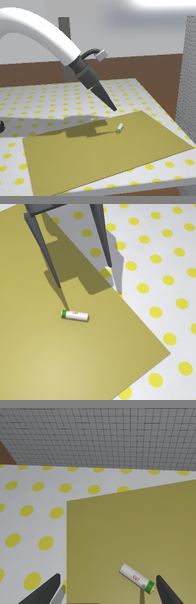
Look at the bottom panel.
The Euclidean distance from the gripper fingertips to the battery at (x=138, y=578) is 8.4 cm.
